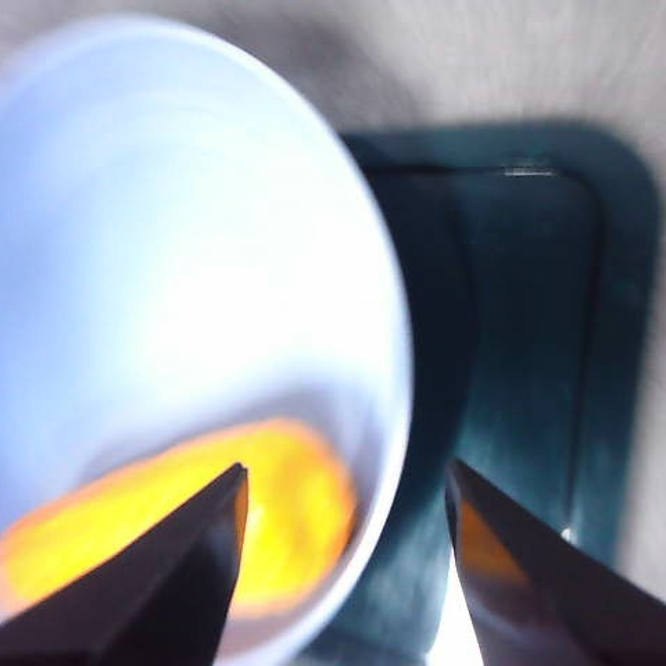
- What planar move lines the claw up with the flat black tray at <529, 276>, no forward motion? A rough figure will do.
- Right: 5 centimetres, up: 3 centimetres.
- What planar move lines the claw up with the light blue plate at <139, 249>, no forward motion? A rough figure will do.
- Left: 7 centimetres, up: 2 centimetres.
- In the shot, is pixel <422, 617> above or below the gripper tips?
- Below.
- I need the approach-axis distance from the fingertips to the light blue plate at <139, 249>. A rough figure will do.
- 11 centimetres.
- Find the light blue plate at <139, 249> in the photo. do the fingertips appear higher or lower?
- Lower.
